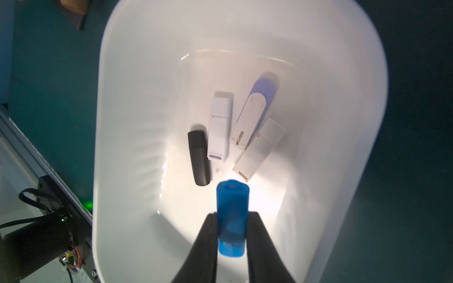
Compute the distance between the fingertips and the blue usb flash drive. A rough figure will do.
2 centimeters
